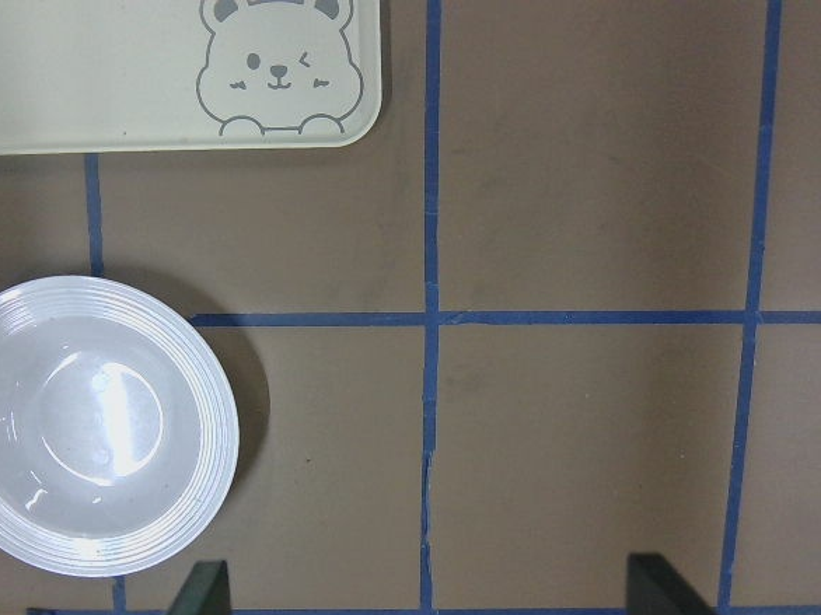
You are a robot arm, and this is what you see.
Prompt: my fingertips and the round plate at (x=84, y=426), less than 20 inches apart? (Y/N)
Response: Y

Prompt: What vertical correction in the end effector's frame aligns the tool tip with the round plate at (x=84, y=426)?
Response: down: 1.6 inches

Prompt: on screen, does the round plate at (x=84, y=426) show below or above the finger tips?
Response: above

